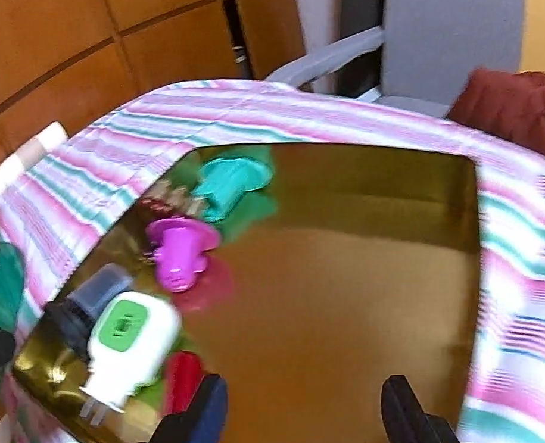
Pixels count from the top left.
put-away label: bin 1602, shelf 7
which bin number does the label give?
the label says bin 1602.
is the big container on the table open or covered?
it's open, with no lid on it.
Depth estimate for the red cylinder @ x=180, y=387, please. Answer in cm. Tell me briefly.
It's about 18.9 cm away.
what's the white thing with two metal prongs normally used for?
it plugs into a wall socket, as an electric plug-in device.
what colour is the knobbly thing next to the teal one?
bright purple or magenta
